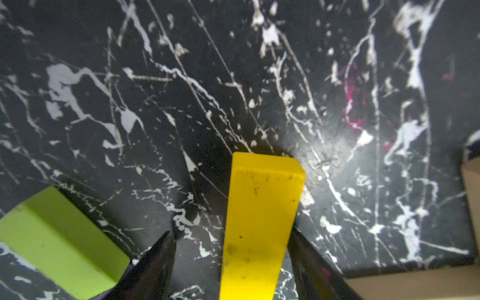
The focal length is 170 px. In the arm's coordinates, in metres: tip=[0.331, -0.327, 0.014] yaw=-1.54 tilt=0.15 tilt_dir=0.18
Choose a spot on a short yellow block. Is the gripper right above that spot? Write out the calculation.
Short yellow block: pixel (260, 221)
Going straight down, the gripper lands at: (235, 242)
Error right in the picture ≈ 0.011 m
Error up in the picture ≈ 0.025 m
Picture right, in the arm's axes = (cos(yaw), sin(yaw)) = (cos(-1.54), sin(-1.54)) = (0.031, -1.000)
Picture up, in the arm's axes = (-sin(yaw), cos(yaw)) = (1.000, 0.031)
Move = error right × picture right + error up × picture up = 0.011 × (0.031, -1.000) + 0.025 × (1.000, 0.031) = (0.025, -0.010) m
Target = tip + move = (0.331, -0.327) + (0.025, -0.010) = (0.356, -0.337) m
Length of the move = √(0.025² + (-0.010)²) = 0.027 m
Lined up (within 0.02 m)? 0.027 ≥ 0.02, so no
